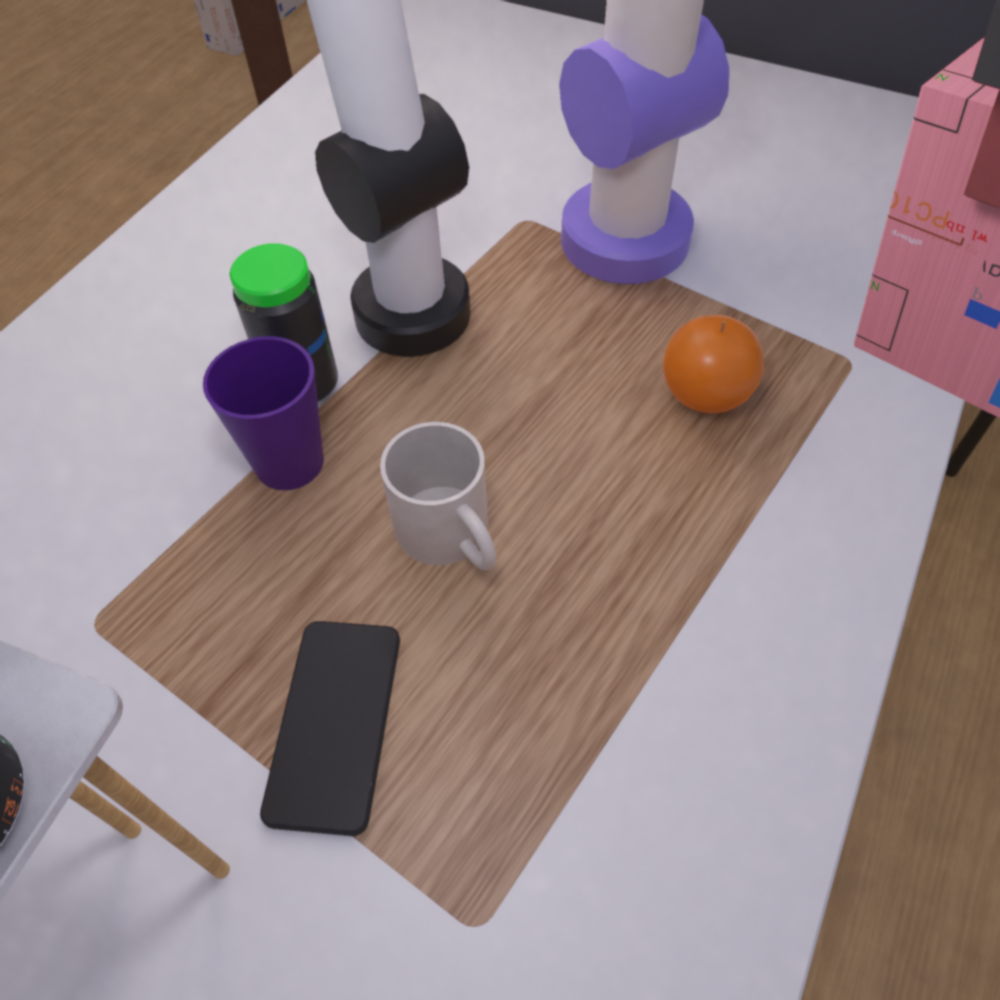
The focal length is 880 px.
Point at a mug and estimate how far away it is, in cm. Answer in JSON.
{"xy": [437, 476], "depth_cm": 67.8}
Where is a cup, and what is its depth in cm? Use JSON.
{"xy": [267, 388], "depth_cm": 68.2}
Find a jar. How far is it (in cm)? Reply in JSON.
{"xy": [284, 305], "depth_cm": 65.4}
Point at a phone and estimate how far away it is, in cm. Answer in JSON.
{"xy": [332, 730], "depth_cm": 57.5}
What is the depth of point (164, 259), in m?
0.86
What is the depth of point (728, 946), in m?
0.51
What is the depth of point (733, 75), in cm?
102.3
